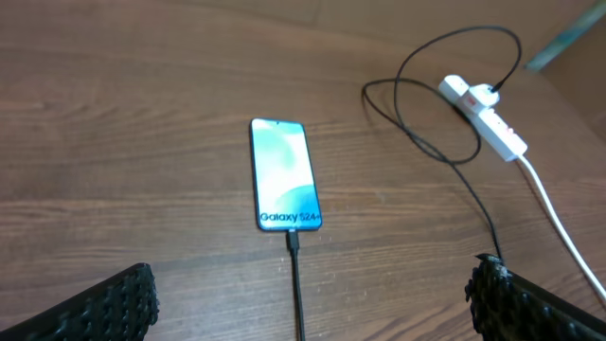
### Sideways, where's the smartphone at (285,185) compared to the fingertips? Round it. Don't use digits.
Two centimetres left

### What's the remaining forward stroke to the smartphone at (285,185)? Round it. Don't use digits.
Twenty-five centimetres

